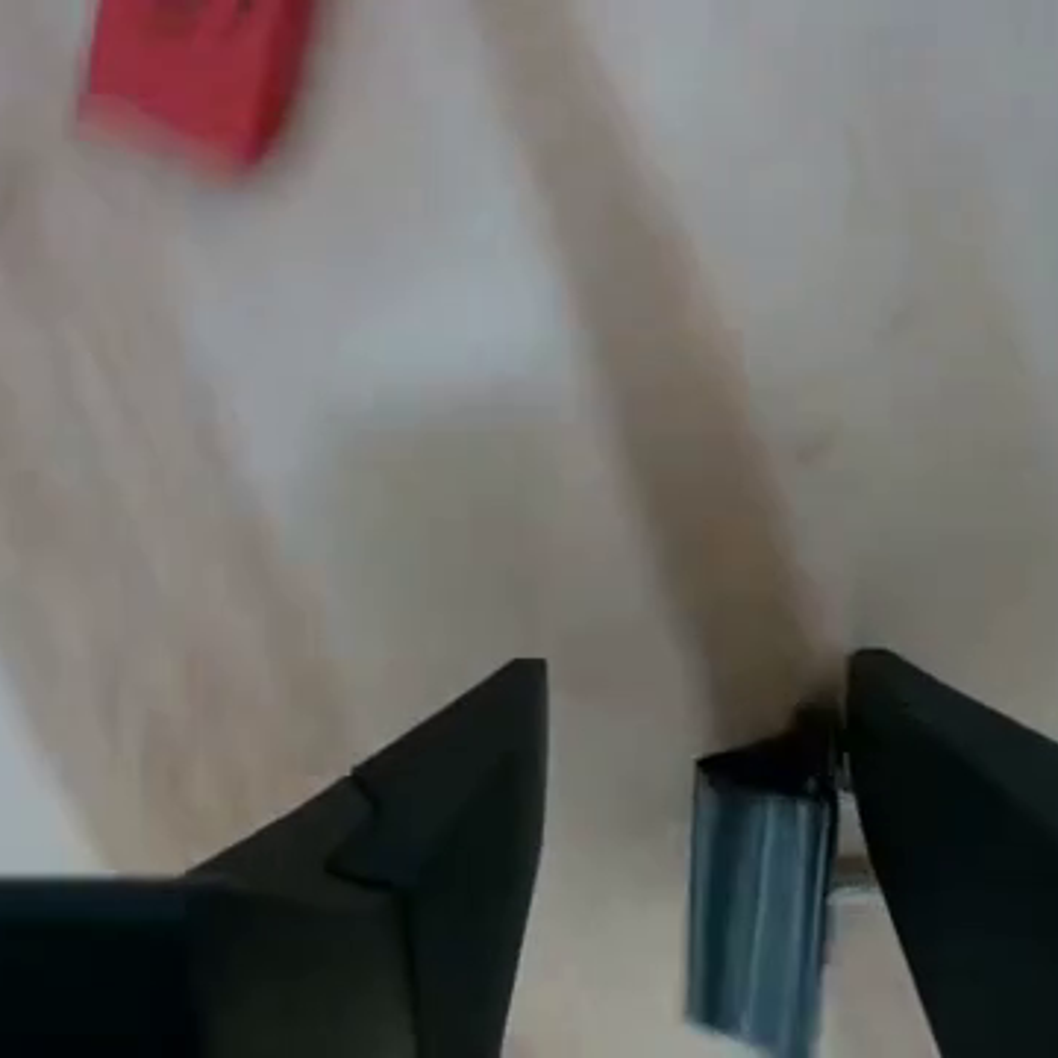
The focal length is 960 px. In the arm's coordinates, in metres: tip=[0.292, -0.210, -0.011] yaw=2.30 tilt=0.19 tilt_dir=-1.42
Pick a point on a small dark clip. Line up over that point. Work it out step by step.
Small dark clip: pixel (756, 900)
Going straight down, the gripper lands at: (702, 703)
Offset right in the image ~ 0.007 m
Offset up in the image ~ -0.017 m
Image right, in the arm's axes = (cos(yaw), sin(yaw)) = (cos(2.30), sin(2.30)) = (-0.666, 0.746)
Image up, in the arm's axes = (-sin(yaw), cos(yaw)) = (-0.746, -0.666)
Move = offset right * image right + offset up * image up = 0.007 * (-0.666, 0.746) + (-0.017) * (-0.746, -0.666) = (0.008, 0.017) m
New position = tip + move = (0.292, -0.210) + (0.008, 0.017) = (0.300, -0.193) m
Length of the move = sqrt(0.008**2 + 0.017**2) = 0.019 m
Lined up to begin with (within 0.02 m)? 0.019 < 0.02, so yes
